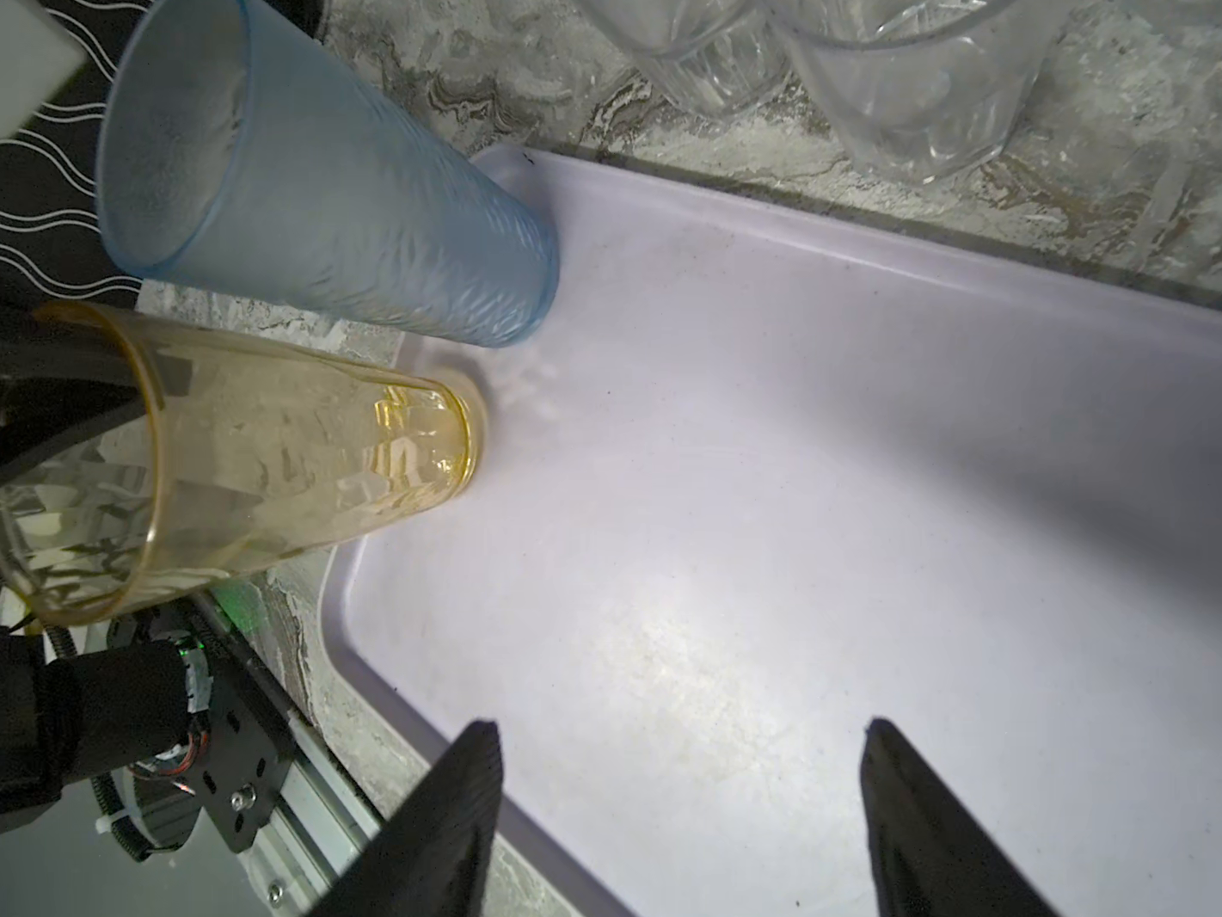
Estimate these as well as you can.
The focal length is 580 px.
Is a small rightward camera yaw a good way to centre the pale lilac plastic tray at [1128, 537]?

Yes

To hold on to the pale lilac plastic tray at [1128, 537] for as long as possible while panning, which way should the camera go, right or left?

Right

If this photo were rotated a quarter turn clockwise, which part would the tall blue tumbler end up in, bottom or top?

Top

When the tall blue tumbler is dragged toward the photo's centre, which side of it leads, left or right?

Right

